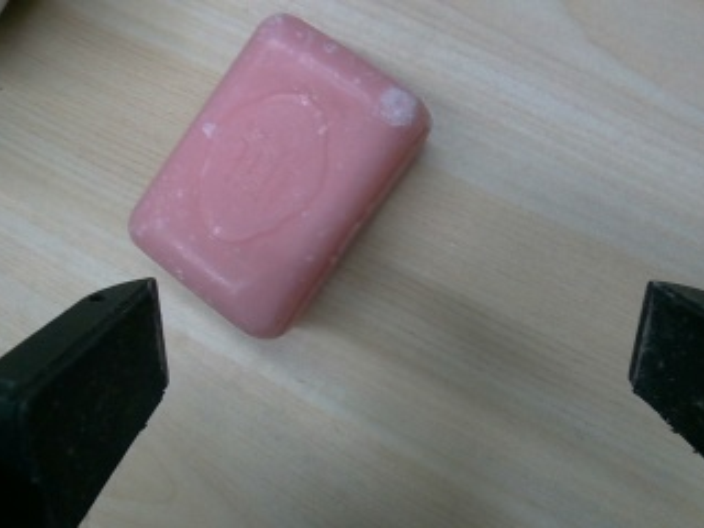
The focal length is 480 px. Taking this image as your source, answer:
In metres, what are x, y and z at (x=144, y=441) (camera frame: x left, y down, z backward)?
(0.068, 0.058, -0.157)

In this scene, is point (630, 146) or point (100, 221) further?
point (100, 221)

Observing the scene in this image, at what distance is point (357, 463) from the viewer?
14.6 cm

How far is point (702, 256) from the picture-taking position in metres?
0.134

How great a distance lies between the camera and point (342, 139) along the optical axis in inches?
4.73

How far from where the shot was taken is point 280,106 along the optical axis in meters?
0.123

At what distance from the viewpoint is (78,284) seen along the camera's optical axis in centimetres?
16.3

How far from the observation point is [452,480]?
0.465 feet

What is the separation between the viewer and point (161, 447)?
156mm

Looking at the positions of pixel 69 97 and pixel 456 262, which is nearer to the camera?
pixel 456 262

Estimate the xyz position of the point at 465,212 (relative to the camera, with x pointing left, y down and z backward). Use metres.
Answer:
(-0.034, -0.016, -0.144)

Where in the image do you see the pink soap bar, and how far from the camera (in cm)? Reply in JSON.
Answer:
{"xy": [280, 172], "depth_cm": 12.2}

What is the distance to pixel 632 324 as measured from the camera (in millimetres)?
136

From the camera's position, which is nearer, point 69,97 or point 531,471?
point 531,471

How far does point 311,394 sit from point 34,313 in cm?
10.1

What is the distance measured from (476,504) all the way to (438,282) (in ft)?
0.218

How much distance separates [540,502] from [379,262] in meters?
0.084

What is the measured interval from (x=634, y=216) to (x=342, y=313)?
0.090m
